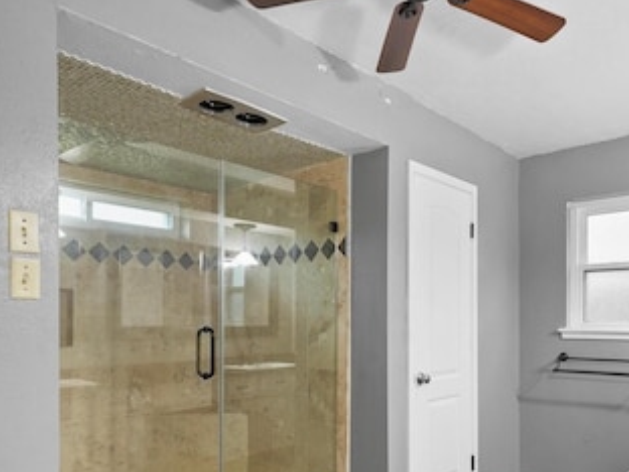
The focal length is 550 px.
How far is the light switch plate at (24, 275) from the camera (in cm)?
152.5
